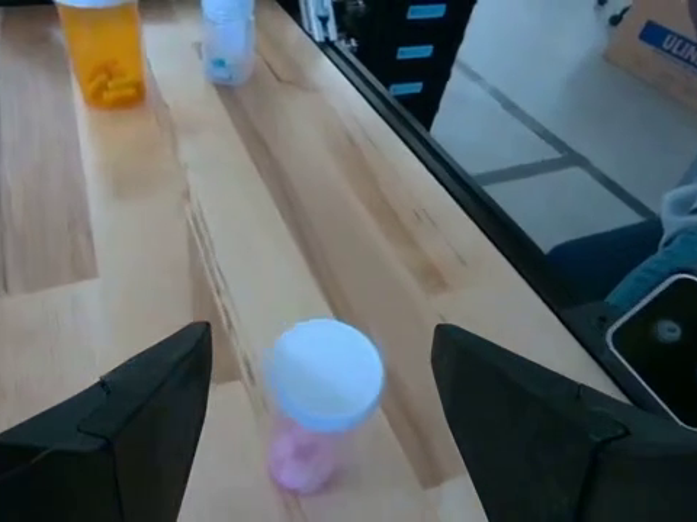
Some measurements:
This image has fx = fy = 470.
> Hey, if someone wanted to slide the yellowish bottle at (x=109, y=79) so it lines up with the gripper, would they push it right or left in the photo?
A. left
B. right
B.
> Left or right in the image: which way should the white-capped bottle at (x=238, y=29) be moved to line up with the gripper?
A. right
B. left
A.
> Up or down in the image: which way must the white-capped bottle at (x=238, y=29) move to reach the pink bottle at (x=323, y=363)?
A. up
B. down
B.
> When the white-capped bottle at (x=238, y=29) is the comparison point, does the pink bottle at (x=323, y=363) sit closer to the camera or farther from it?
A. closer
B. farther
A.
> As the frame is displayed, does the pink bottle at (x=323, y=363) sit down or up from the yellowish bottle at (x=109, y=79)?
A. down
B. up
A.
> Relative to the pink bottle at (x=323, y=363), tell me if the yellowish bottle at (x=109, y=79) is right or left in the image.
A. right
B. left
B.
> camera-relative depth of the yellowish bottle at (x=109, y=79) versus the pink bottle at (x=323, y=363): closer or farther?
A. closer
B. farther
B.
